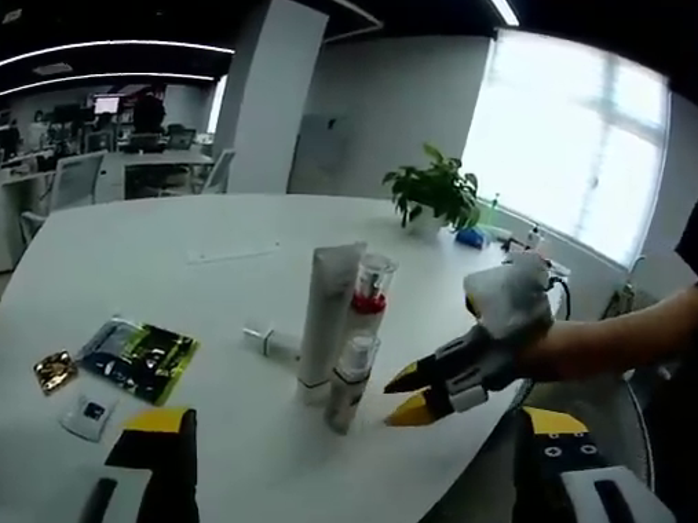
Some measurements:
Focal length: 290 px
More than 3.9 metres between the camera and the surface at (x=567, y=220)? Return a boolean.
false

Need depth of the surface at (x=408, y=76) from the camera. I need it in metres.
about 2.725 metres

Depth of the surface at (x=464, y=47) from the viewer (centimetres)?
about 220.6 centimetres

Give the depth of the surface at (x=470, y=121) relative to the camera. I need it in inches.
about 92.4 inches

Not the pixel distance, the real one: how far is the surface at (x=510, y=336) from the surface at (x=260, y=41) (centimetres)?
about 320.7 centimetres

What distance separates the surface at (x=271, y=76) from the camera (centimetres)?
about 249.3 centimetres

